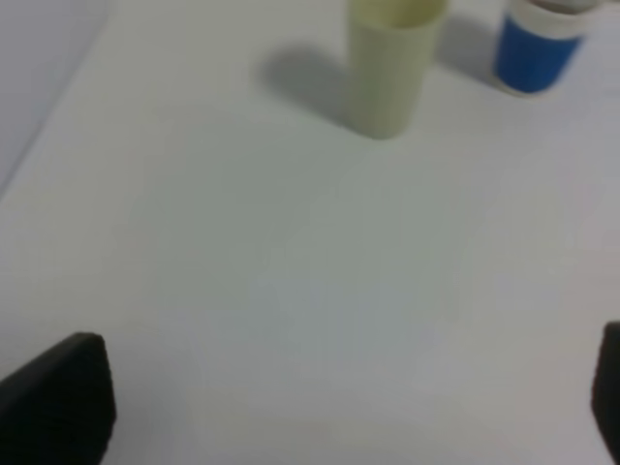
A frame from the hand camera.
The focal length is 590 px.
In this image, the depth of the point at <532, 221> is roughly 417 mm.
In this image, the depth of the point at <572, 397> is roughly 334 mm.
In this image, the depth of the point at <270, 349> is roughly 354 mm.
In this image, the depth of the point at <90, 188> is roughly 438 mm.
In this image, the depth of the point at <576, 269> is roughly 391 mm.
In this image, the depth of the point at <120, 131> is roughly 478 mm.
